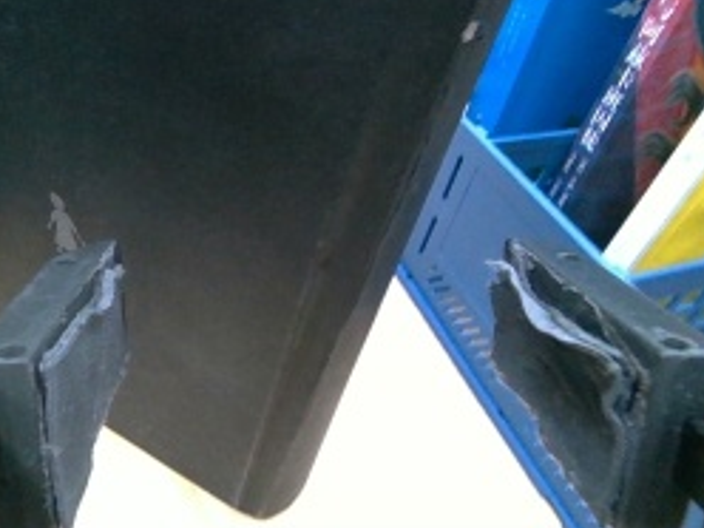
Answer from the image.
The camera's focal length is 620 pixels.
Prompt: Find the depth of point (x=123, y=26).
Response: 11.5 centimeters

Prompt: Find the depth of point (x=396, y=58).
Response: 10.0 centimeters

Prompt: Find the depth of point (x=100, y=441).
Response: 23.1 centimeters

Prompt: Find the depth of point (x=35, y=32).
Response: 12.4 centimeters

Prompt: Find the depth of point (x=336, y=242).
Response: 12.8 centimeters

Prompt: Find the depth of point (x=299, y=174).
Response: 12.1 centimeters

